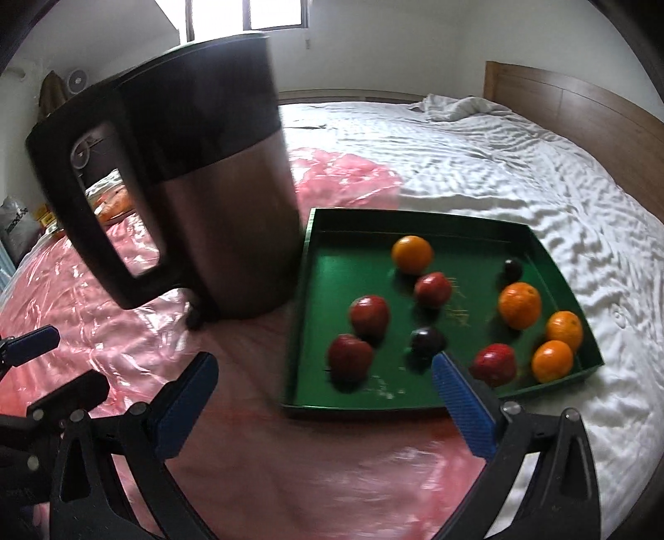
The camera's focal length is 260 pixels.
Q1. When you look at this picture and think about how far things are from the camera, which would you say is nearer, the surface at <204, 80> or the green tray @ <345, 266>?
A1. the surface at <204, 80>

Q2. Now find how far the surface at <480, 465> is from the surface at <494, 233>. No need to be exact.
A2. 28 cm

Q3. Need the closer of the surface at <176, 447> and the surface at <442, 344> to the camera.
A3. the surface at <176, 447>

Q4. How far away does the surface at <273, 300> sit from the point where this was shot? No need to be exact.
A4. 23 cm

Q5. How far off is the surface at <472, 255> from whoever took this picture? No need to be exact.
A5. 27 cm

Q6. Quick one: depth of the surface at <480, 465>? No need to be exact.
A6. 11 cm

